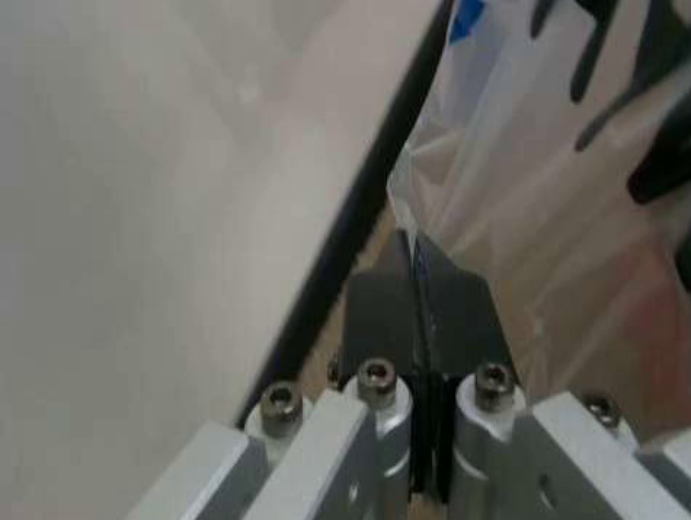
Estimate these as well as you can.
(1) Let me know whether the spot at pixel (393, 488) is farther from the camera than 5cm.
Solution: Yes
(2) For the spot at pixel (130, 3) and the spot at pixel (393, 85), which is farther from the camera?
Solution: The spot at pixel (393, 85)
(3) If you measured from the camera, would the spot at pixel (264, 137) or the spot at pixel (213, 360) be closer?
Solution: The spot at pixel (264, 137)
(4) How far apart, point to point, are the spot at pixel (44, 19) and the spot at pixel (393, 85)?
Solution: 26.8cm
(5) I'd like the distance from the camera to the spot at pixel (44, 19).
Solution: 24.0cm
(6) Please tell me the depth of the spot at pixel (143, 360) as seen from the camera.
Solution: 36.4cm
